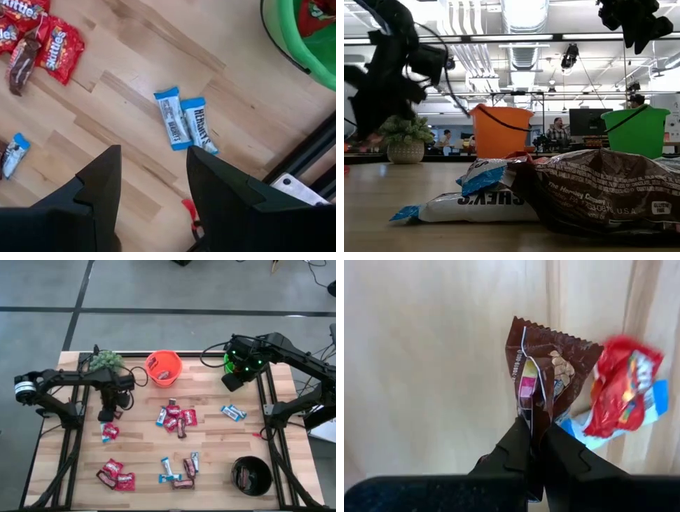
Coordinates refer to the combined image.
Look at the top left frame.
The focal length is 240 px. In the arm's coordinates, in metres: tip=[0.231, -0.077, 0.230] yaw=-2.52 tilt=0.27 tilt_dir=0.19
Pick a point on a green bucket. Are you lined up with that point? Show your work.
Green bucket: at (326, 42)
Where the gripper would land: (188, 91)
Error right in the picture ~ 0.158 m
Error up in the picture ~ 0.065 m
Picture right, in the arm's axes = (cos(yaw), sin(yaw)) = (cos(-2.52), sin(-2.52)) = (-0.813, -0.582)
Picture up, in the arm's axes = (-sin(yaw), cos(yaw)) = (0.582, -0.813)
Move = error right * picture right + error up * picture up = 0.158 * (-0.813, -0.582) + 0.065 * (0.582, -0.813) = (-0.091, -0.145) m
New position = tip + move = (0.231, -0.077) + (-0.091, -0.145) = (0.140, -0.222) m
Distance to move = sqrt((-0.091)**2 + (-0.145)**2) = 0.171 m
Lined up (within 0.02 m)? 0.171 >= 0.02, so no
